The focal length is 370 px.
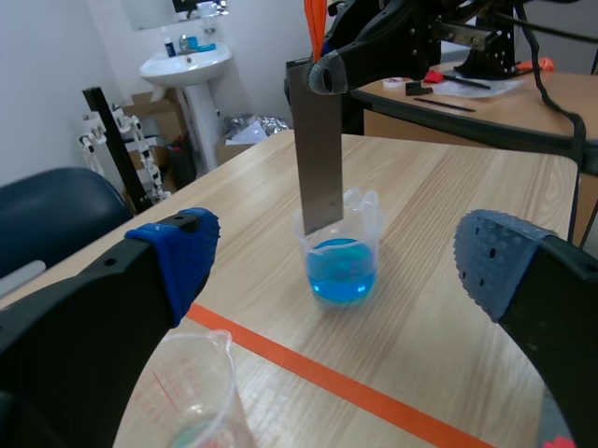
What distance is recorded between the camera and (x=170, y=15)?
2.325 metres

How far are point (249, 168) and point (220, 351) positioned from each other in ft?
1.708

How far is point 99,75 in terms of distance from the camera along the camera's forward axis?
2.282 meters

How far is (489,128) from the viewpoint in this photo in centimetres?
72.1

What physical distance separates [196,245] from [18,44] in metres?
2.421

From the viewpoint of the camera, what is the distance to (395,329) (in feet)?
1.181

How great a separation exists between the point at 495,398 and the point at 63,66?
2.559 metres

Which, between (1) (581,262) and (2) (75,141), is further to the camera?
(2) (75,141)

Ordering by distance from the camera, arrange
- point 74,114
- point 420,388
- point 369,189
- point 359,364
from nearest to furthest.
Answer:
point 420,388 → point 359,364 → point 369,189 → point 74,114

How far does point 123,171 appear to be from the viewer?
1.885m

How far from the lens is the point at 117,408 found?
3.33 inches

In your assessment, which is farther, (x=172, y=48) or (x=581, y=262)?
(x=172, y=48)

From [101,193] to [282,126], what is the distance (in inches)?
74.07

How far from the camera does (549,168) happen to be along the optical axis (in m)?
0.579

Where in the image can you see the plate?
(317, 150)

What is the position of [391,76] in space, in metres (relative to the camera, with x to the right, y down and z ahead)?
(0.065, -0.113, 0.266)

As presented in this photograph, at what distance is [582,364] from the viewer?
7.5 centimetres

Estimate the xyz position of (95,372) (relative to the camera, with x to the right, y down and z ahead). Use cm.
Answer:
(-4.3, 3.0, 7.6)
